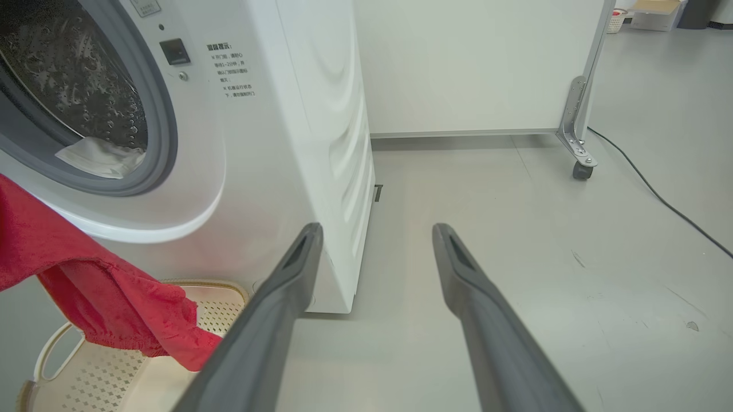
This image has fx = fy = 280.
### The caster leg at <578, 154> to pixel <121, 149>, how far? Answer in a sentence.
Going straight from the caster leg at <578, 154> to pixel <121, 149> covers 1.068 meters.

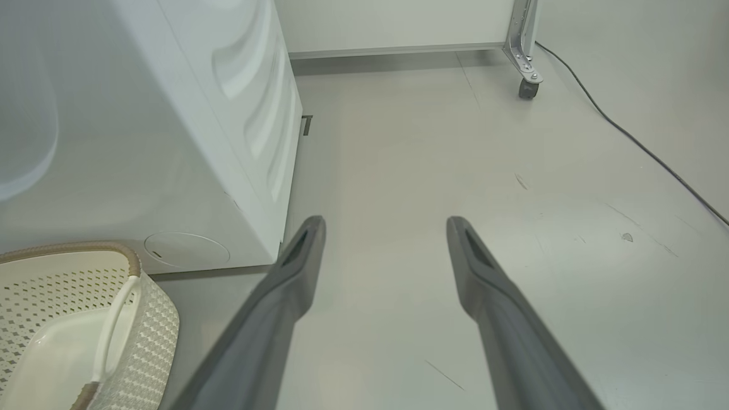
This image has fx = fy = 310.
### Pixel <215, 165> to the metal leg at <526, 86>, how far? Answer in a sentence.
Going straight from pixel <215, 165> to the metal leg at <526, 86> covers 0.772 meters.

